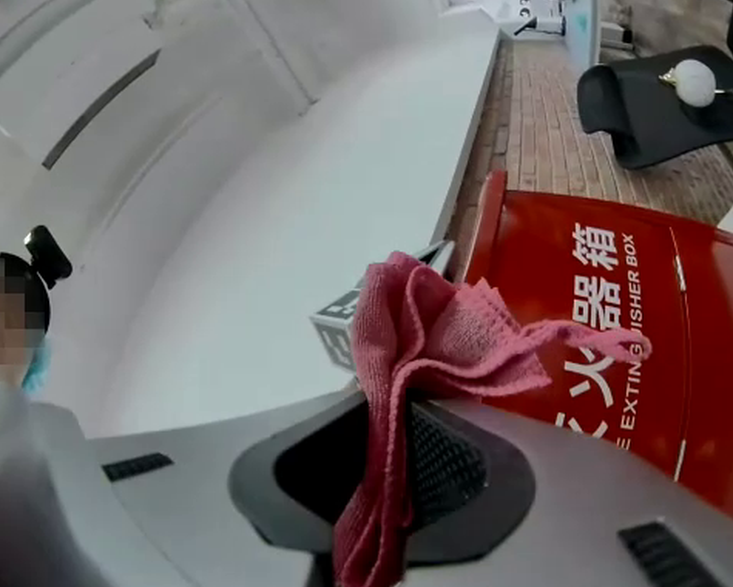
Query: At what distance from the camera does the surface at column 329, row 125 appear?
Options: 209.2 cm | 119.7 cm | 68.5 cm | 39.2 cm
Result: 119.7 cm
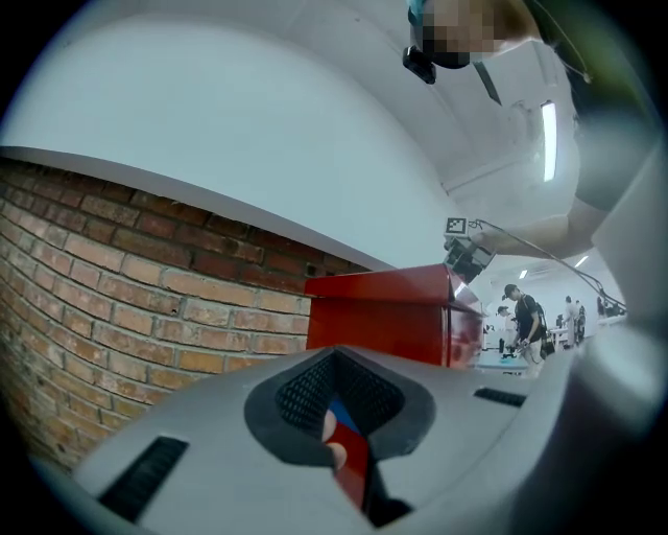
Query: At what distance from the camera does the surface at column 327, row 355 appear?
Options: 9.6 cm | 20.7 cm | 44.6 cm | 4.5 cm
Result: 9.6 cm
